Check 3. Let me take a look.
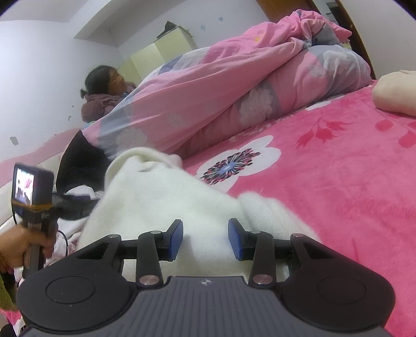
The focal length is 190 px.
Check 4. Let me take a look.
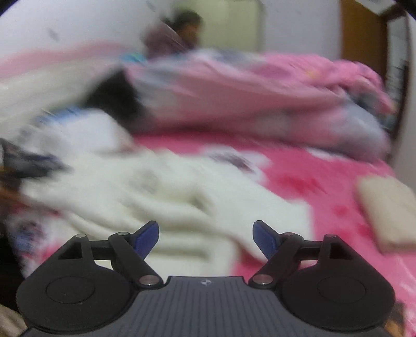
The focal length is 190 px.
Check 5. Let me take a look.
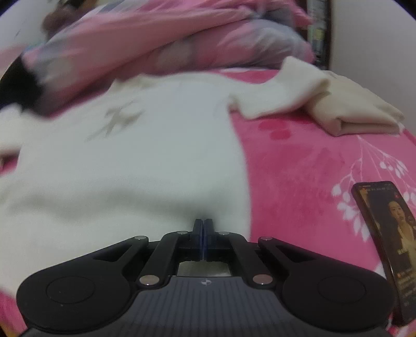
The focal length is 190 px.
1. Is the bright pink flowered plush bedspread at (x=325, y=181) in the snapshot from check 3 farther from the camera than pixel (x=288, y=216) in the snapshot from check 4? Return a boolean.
false
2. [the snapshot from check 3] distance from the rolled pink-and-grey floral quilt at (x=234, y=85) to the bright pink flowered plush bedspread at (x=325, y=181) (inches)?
15.3
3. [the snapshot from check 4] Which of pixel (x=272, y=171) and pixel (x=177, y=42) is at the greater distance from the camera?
pixel (x=177, y=42)
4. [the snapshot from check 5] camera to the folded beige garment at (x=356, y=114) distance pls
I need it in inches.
8.9
